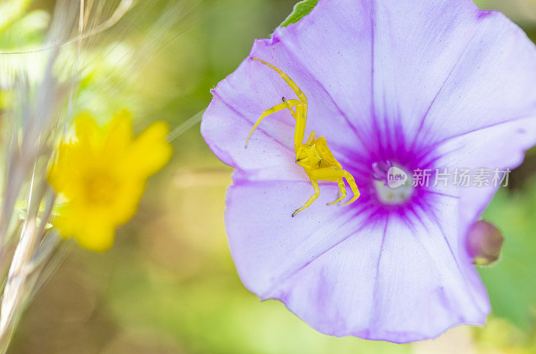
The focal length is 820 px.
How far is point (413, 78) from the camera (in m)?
0.09
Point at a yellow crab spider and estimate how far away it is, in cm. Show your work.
Pixel: (311, 147)
Endpoints: (255, 57), (345, 204)
Span in the image = √((345 - 255)² + (204 - 57)²) = 172 px
Physical span ≈ 1.9 cm
Depth = focal length · physical span / span in the image = 820 · 1.9 / 172 = 9.1 cm
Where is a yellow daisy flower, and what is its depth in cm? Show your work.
Pixel: (104, 176)
Endpoints: (68, 237), (131, 119)
Span in the image = √((131 - 68)² + (237 - 119)²) = 134 px
Physical span ≈ 2.1 cm
Depth = focal length · physical span / span in the image = 820 · 2.1 / 134 = 12.9 cm
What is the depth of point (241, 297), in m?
0.16
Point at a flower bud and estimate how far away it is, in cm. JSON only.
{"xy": [484, 243], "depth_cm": 9.5}
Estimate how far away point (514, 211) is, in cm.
13.6
